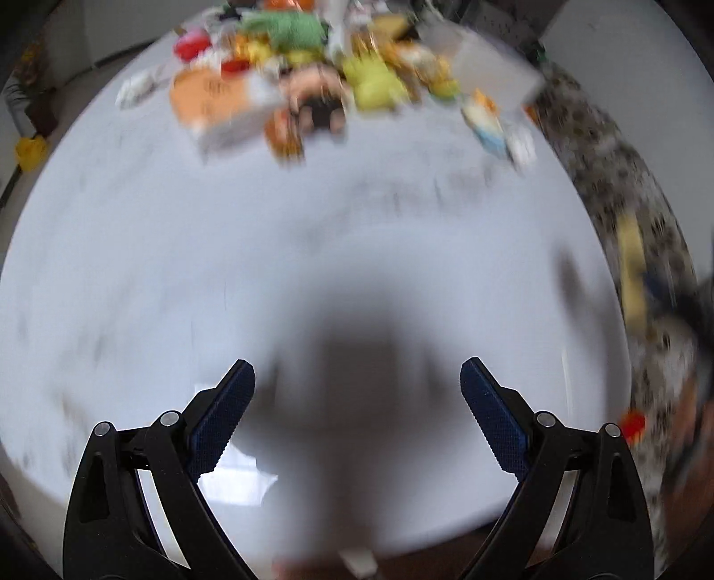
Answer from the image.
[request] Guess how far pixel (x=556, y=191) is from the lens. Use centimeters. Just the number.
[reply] 30.5
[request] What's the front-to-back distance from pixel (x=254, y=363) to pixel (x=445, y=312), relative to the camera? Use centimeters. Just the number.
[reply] 4.1
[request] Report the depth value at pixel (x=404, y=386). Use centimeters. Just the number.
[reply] 16.1
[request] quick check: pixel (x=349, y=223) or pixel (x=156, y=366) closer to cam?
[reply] pixel (x=156, y=366)
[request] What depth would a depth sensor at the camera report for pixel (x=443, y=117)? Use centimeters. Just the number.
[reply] 28.7
